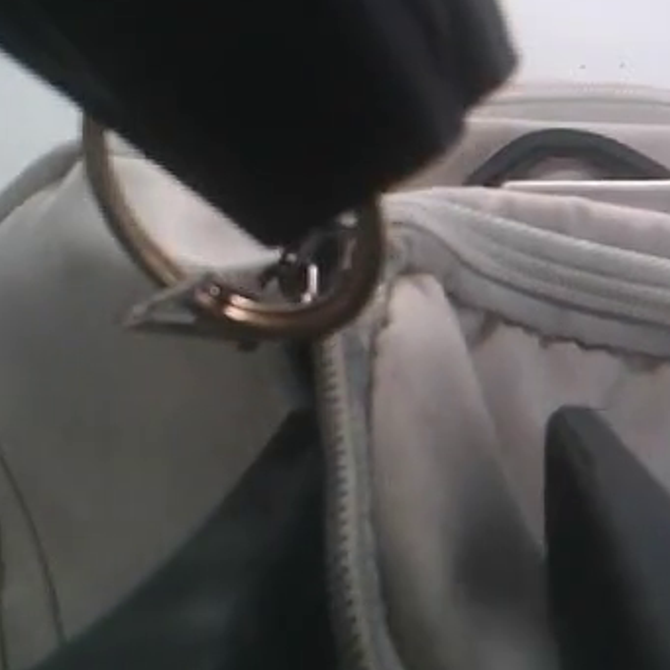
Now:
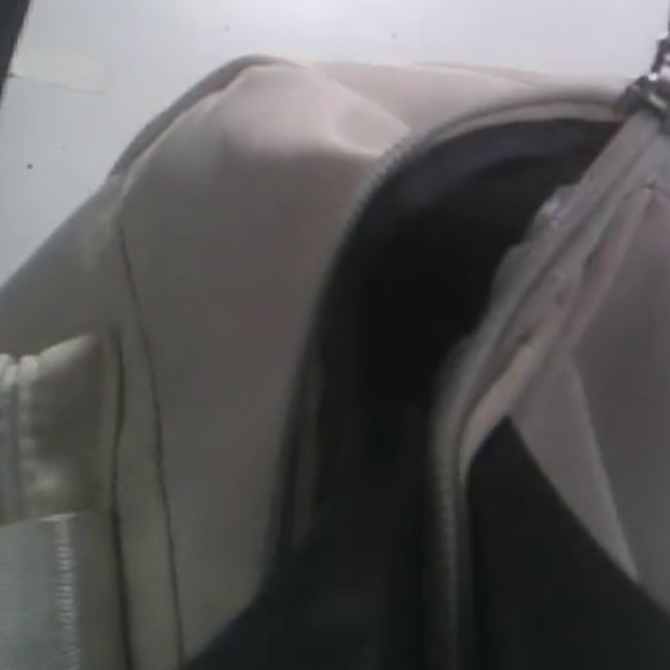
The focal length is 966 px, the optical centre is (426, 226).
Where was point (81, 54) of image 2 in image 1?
out of view
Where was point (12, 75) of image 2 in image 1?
out of view
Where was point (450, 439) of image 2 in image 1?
on the gripper
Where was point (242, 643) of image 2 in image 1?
on the gripper
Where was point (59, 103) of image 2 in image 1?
out of view
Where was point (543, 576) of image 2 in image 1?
on the gripper
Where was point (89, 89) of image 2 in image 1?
out of view
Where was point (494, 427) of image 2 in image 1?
on the gripper
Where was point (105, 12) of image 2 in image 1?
out of view
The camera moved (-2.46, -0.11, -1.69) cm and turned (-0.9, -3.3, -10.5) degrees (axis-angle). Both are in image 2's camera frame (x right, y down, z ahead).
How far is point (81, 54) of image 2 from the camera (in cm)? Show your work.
Same point in image 1: out of view, so can't triangulate
Depth ≈ 40.7 cm
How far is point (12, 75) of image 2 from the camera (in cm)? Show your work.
Same point in image 1: out of view, so can't triangulate
Depth ≈ 39.1 cm
